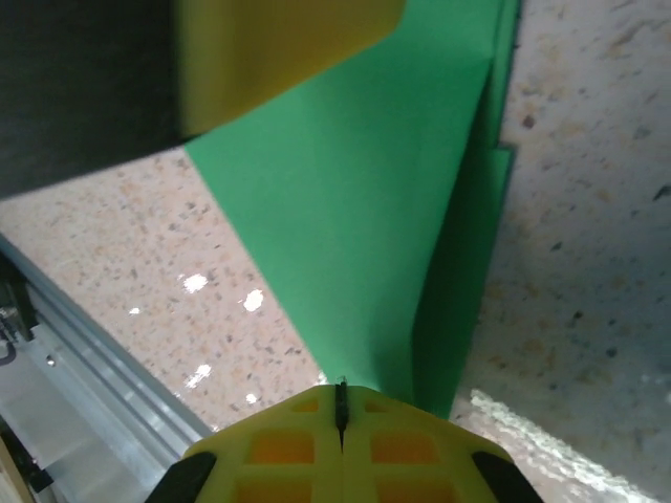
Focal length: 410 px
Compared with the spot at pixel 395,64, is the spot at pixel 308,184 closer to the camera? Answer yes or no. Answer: No
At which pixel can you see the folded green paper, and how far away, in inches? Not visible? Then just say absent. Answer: 388,209, 3.4 inches
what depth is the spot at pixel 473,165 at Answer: 2.9 inches
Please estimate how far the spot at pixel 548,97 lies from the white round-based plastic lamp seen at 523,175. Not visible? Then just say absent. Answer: absent
